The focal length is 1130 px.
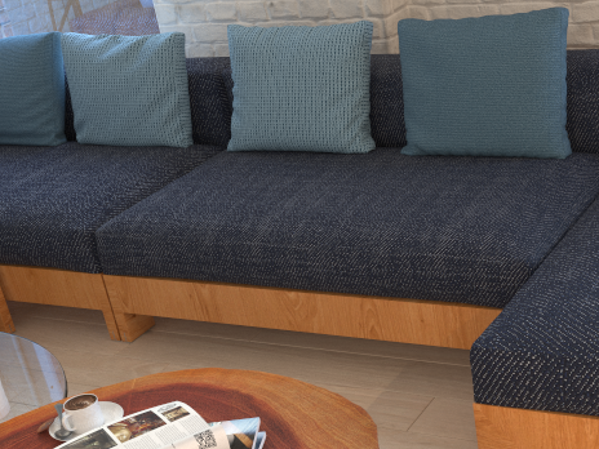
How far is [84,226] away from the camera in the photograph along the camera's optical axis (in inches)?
140

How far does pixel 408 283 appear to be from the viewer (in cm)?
296

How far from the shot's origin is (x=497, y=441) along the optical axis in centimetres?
247

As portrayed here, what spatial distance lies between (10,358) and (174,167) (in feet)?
4.47

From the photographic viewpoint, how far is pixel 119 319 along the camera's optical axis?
11.9 feet

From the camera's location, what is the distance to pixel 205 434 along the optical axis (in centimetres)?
193

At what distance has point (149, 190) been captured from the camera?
3.80 meters

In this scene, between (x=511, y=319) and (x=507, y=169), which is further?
(x=507, y=169)

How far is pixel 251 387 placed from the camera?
2283mm

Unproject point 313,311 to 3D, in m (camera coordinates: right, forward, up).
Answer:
(0.04, 3.20, -0.25)

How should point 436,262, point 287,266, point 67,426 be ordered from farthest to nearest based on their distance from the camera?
point 287,266, point 436,262, point 67,426

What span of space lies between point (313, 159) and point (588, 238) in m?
1.15

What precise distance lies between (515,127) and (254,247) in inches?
33.0

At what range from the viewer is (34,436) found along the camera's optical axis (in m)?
2.25

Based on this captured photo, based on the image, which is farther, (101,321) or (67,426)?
(101,321)

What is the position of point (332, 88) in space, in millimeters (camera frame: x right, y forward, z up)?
(108, 3636, 419)

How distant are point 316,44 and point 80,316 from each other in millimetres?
1209

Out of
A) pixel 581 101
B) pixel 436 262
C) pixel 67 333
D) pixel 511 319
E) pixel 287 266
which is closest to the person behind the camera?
pixel 511 319

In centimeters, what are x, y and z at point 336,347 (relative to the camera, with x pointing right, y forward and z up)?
(11, 336, -37)

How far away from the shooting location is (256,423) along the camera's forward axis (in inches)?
80.7

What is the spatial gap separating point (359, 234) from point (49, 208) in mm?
1128

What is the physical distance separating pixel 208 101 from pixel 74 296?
2.87ft
